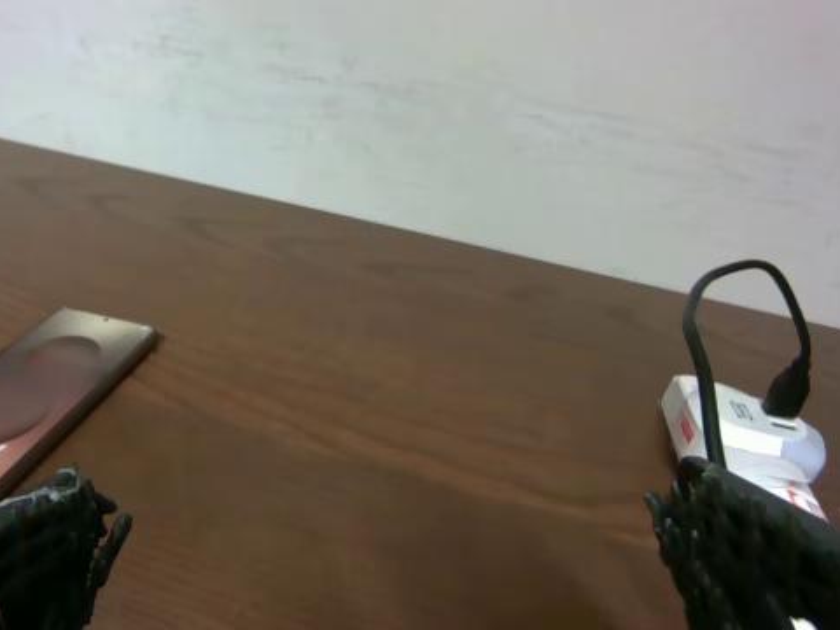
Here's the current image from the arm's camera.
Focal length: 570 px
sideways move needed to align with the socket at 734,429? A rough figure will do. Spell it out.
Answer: Twenty centimetres to the right.
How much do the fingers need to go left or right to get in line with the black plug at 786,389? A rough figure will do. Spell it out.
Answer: Twenty-three centimetres to the right.
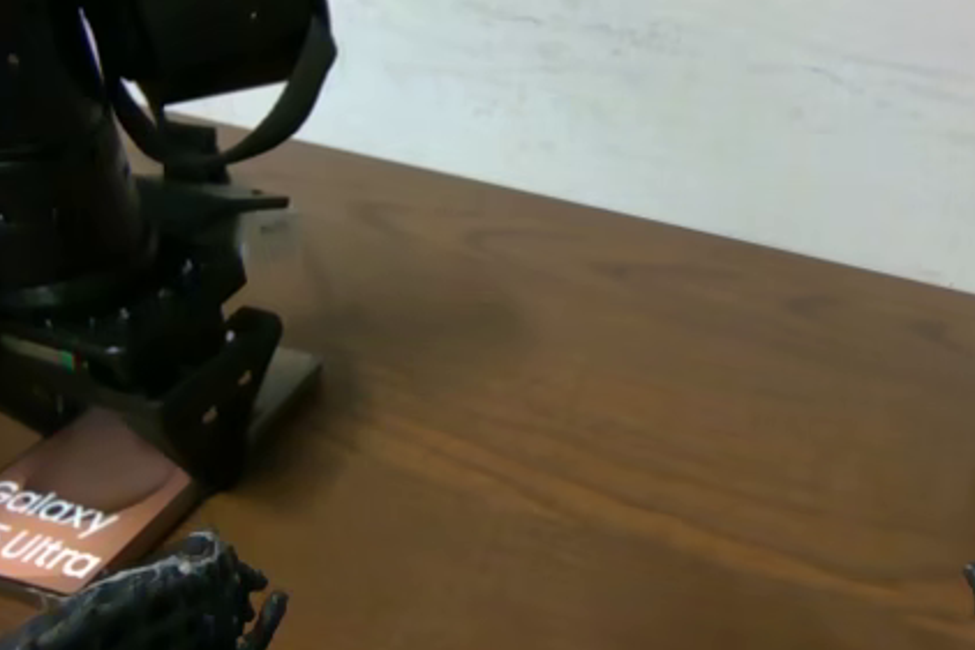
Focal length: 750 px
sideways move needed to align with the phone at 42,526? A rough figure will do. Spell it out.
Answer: Twenty-one centimetres to the left.
